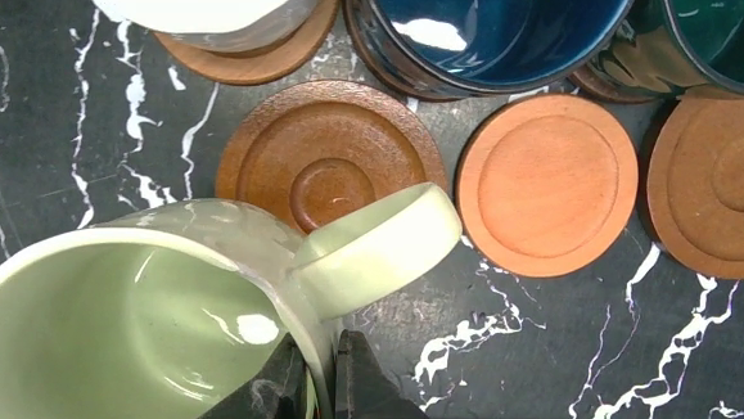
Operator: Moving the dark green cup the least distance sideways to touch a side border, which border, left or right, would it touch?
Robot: right
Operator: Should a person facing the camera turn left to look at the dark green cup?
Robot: yes
